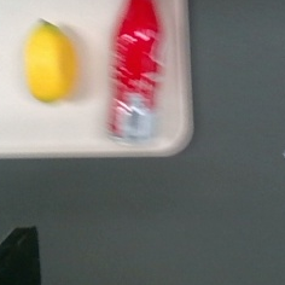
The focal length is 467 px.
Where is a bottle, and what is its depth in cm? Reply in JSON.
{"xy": [133, 57], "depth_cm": 47.5}
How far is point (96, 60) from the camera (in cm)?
51.7
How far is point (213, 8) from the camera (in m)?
0.503
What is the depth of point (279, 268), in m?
0.537
